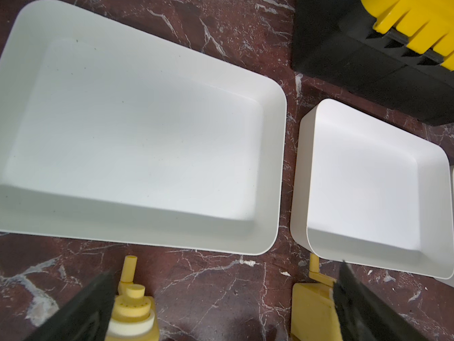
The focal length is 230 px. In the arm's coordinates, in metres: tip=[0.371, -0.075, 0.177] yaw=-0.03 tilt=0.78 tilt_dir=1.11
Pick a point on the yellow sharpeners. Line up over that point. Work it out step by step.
Yellow sharpeners: at (130, 321)
Spot straight below the gripper: (171, 241)
Offset right in the picture ≈ -0.032 m
Offset up in the picture ≈ -0.042 m
Picture right, in the arm's axes = (cos(yaw), sin(yaw)) = (cos(-0.03), sin(-0.03)) = (1.000, -0.030)
Picture up, in the arm's axes = (-sin(yaw), cos(yaw)) = (0.030, 1.000)
Move = offset right × picture right + offset up × picture up = -0.032 × (1.000, -0.030) + (-0.042) × (0.030, 1.000) = (-0.033, -0.041) m
Target = tip + move = (0.371, -0.075) + (-0.033, -0.041) = (0.338, -0.116) m
Length of the move = √((-0.033)² + (-0.041)²) = 0.053 m
Lined up before the move (within 0.02 m)? 0.053 ≥ 0.02, so no
